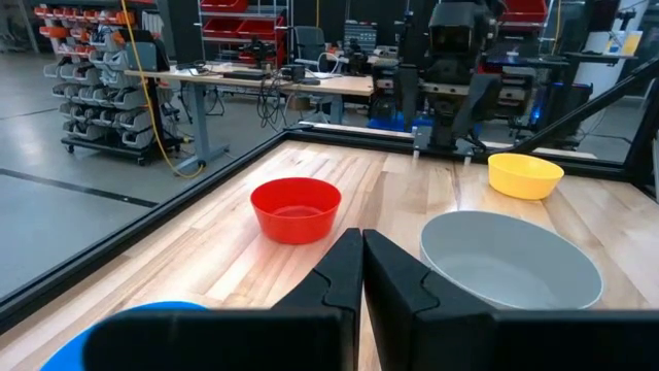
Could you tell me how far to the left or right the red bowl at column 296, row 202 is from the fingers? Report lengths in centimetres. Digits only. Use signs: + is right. -6.4
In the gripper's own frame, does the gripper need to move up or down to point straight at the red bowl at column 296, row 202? down
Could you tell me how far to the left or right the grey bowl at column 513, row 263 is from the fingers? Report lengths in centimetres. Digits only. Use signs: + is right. 19.3
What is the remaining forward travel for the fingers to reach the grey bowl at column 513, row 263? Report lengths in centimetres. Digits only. 22.7
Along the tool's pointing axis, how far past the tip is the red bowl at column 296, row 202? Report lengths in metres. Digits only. 0.354
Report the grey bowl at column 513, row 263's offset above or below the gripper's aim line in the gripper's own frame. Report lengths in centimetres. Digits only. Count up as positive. -15.2
